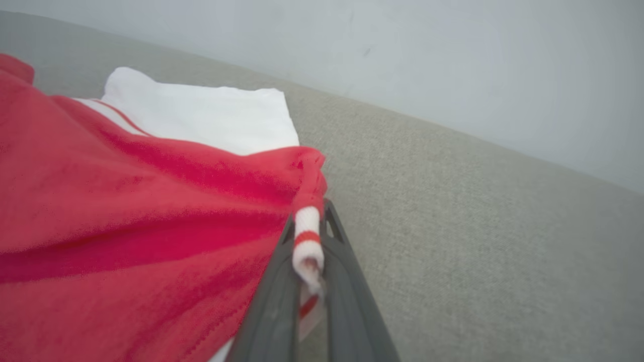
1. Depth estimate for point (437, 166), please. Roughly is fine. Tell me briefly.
Estimated at 176 mm.
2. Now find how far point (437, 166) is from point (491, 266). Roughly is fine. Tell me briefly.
It's about 80 mm.
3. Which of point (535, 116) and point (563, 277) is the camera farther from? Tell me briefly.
Point (535, 116), by depth.
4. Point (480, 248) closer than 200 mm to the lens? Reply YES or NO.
YES
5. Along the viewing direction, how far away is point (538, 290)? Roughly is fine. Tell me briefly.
It's about 115 mm away.
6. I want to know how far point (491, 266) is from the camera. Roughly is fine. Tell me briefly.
It's 119 mm away.
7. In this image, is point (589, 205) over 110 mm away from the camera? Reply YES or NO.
YES
